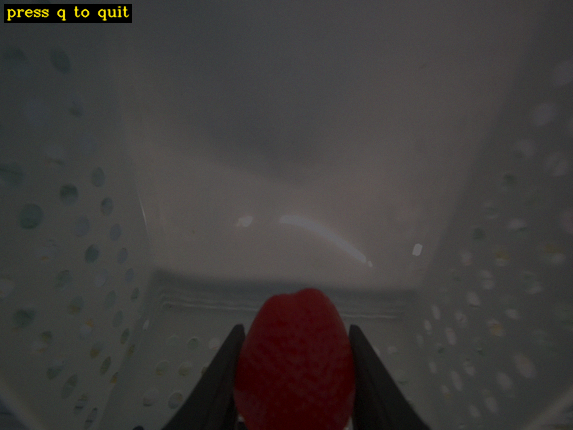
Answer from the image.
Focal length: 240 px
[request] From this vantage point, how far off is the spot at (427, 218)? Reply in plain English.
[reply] About 14.9 cm.
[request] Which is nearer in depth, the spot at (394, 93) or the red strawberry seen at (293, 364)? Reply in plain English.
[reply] The red strawberry seen at (293, 364) is closer to the camera.
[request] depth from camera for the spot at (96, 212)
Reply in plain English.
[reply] The camera is 11.1 cm from the spot at (96, 212).
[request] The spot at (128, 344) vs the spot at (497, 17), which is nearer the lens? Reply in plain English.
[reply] Going with the spot at (497, 17).
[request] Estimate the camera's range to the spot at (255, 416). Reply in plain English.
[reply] The camera is 7.3 cm from the spot at (255, 416).
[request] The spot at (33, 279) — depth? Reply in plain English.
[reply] The camera is 9.0 cm from the spot at (33, 279).
